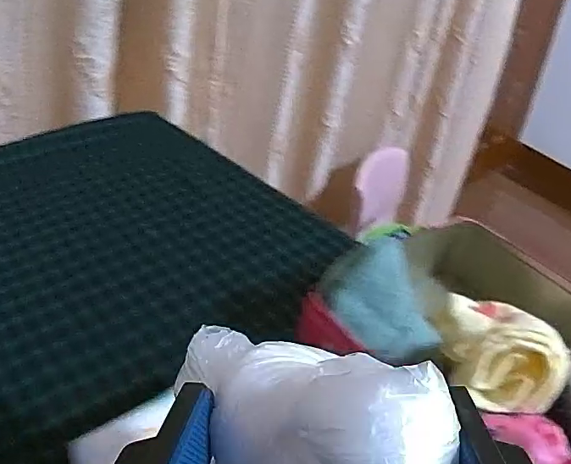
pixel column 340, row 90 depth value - 101.6 cm
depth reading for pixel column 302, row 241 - 42.6 cm
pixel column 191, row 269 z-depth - 37.7 cm
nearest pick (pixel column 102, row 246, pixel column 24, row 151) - pixel column 102, row 246
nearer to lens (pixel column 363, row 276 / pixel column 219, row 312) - pixel column 363, row 276
